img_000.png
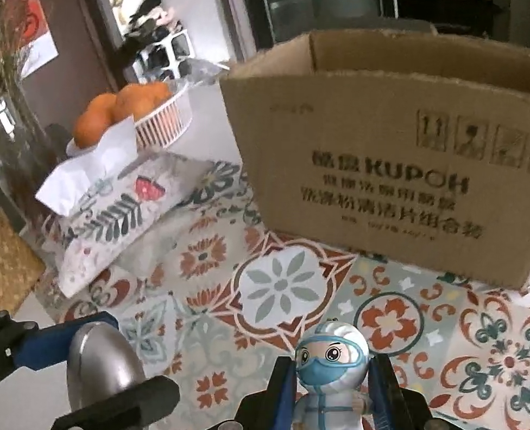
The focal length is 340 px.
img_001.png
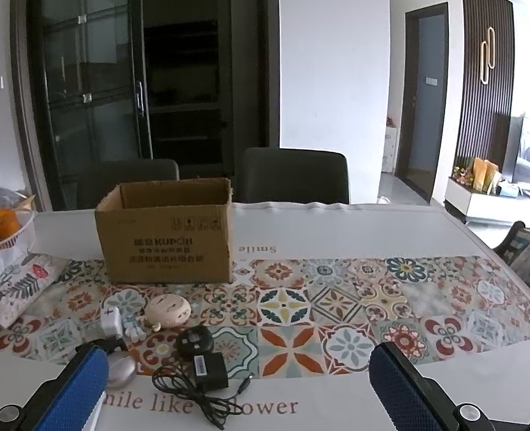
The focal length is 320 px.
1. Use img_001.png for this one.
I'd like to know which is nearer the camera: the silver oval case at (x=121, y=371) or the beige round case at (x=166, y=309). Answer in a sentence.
I'd say the silver oval case.
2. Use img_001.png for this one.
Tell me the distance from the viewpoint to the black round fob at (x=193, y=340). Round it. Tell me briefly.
40 cm from the camera.
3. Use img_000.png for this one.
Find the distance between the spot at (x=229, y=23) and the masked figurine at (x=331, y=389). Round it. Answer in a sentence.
It comes to 187 cm.
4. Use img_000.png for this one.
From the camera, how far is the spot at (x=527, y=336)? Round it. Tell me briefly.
Somewhere near 17 cm.
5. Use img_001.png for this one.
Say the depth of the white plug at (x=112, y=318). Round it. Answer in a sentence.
The camera is 40 cm from the white plug at (x=112, y=318).
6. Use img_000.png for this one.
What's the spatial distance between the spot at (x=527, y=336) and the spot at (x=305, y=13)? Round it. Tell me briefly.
Looks like 170 cm.
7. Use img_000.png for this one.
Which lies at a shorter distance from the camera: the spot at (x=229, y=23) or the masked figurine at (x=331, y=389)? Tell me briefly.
Should be the masked figurine at (x=331, y=389).
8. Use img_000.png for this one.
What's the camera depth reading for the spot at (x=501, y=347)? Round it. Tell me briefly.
Roughly 17 cm.
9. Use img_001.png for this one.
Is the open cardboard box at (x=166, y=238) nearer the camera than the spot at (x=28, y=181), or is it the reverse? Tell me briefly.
Closer: the open cardboard box at (x=166, y=238)
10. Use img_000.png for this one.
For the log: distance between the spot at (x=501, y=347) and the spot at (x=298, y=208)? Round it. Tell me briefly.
About 19 cm, straight-line.
